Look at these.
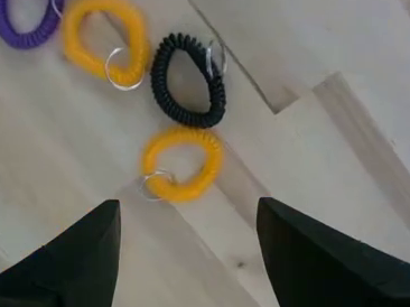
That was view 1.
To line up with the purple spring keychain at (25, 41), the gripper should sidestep left.
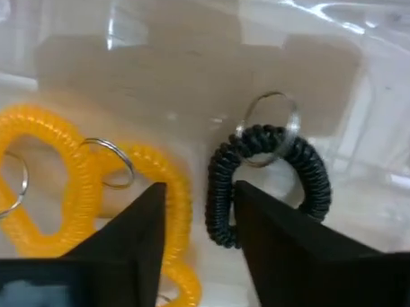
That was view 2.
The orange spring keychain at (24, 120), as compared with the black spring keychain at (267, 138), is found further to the left in the image.
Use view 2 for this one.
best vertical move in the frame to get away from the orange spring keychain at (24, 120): down
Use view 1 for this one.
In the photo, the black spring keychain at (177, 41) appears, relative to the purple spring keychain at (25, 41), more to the right.
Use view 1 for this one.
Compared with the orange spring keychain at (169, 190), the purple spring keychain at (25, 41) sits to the left in the photo.
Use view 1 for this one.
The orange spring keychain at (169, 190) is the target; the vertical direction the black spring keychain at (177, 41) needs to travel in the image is down.
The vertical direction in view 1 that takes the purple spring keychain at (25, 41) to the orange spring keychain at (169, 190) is down.
